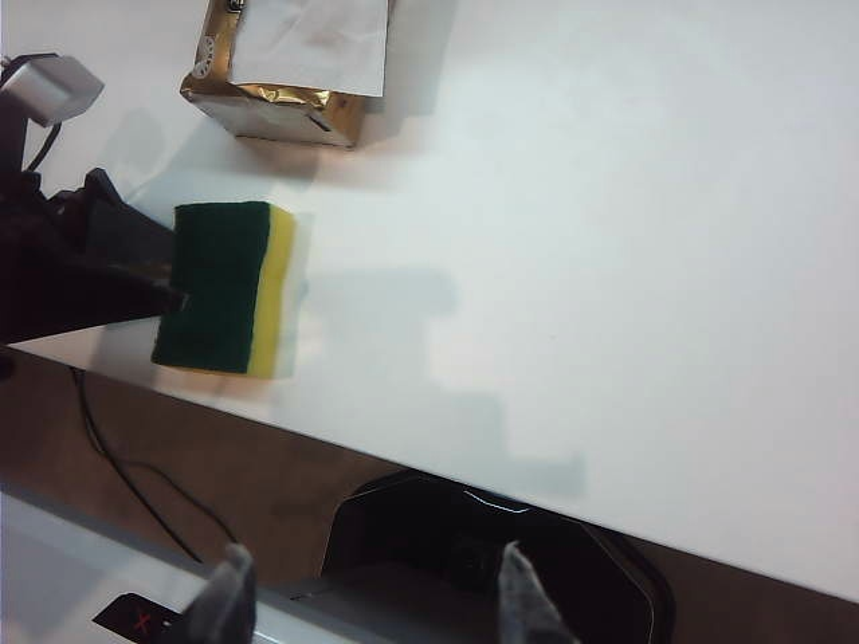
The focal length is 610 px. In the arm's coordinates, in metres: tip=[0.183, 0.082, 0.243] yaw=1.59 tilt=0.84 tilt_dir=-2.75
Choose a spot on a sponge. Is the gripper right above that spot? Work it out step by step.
Sponge: pixel (234, 247)
Spot straight below the gripper: (594, 489)
Gap right in the image ≈ -0.202 m
Gap up in the image ≈ 0.134 m
Image right, in the arm's axes = (cos(yaw), sin(yaw)) = (cos(1.59), sin(1.59)) = (-0.019, 1.000)
Image up, in the arm's axes = (-sin(yaw), cos(yaw)) = (-1.000, -0.019)
Move = gap right × image right + gap up × image up = -0.202 × (-0.019, 1.000) + 0.134 × (-1.000, -0.019) = (-0.130, -0.205) m
Target = tip + move = (0.183, 0.082) + (-0.130, -0.205) = (0.053, -0.123) m
Length of the move = √((-0.130)² + (-0.205)²) = 0.243 m
Lined up (within 0.02 m)? 0.243 ≥ 0.02, so no
